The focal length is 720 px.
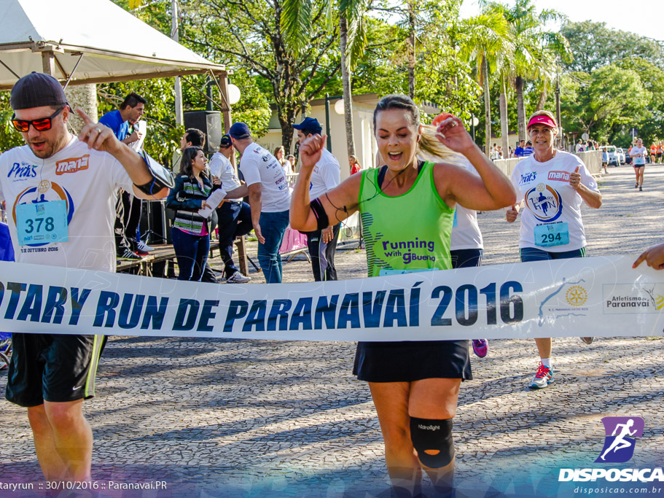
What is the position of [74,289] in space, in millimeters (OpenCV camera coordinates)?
(-1319, 209, 3661)

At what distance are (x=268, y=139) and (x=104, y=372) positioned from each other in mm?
31277

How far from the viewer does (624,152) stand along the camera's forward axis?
71.9 meters

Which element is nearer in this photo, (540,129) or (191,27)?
(540,129)

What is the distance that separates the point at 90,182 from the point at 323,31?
2420 cm

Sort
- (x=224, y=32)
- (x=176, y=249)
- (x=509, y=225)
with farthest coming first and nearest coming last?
(x=224, y=32) > (x=509, y=225) > (x=176, y=249)

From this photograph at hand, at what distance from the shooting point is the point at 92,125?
3192 mm

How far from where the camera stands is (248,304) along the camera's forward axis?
3.91 meters

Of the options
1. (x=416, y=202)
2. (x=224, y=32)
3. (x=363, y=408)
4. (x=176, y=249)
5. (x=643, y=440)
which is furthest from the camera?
(x=224, y=32)

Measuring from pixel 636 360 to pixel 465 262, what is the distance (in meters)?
1.75

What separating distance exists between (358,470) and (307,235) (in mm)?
4844

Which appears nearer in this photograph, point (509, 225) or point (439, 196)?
point (439, 196)

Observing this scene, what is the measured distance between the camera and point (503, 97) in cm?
4632

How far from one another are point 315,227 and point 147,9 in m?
29.6

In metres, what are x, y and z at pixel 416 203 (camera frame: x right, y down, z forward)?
(0.37, -0.20, 3.18)

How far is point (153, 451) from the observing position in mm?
4389

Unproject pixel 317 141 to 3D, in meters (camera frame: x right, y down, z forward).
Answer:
(-0.07, -0.49, 3.27)

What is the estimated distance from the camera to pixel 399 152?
3.20 metres

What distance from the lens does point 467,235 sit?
583 centimetres

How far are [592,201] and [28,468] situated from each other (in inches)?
171

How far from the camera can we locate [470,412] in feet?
16.1

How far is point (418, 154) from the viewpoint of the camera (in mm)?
3699
